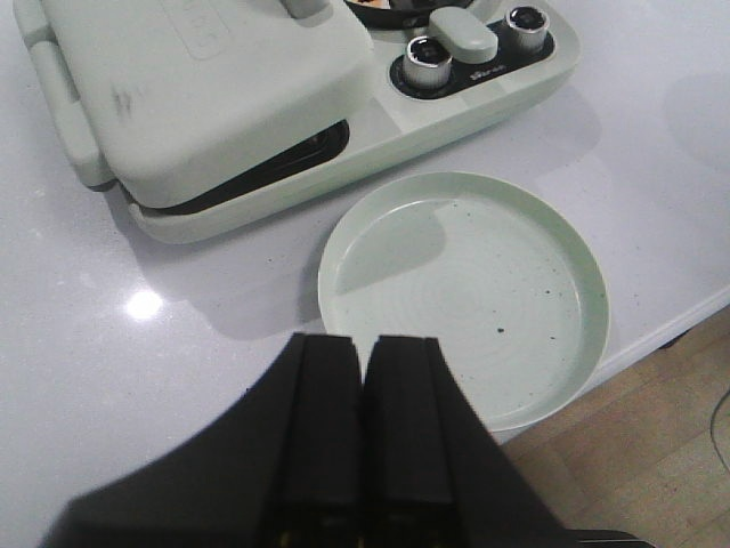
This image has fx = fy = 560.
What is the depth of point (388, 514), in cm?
6.9
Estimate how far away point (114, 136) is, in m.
0.305
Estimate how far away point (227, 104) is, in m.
0.306
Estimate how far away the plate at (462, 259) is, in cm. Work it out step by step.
Real size: about 18.4 cm
Edges: (338, 222), (600, 358)
Apparent size = sqrt((600 - 338)^2 + (358 - 222)^2) = 295 px
Depth = focal length * real size / apparent size = 560 * 18.4 / 295 = 34.9 cm
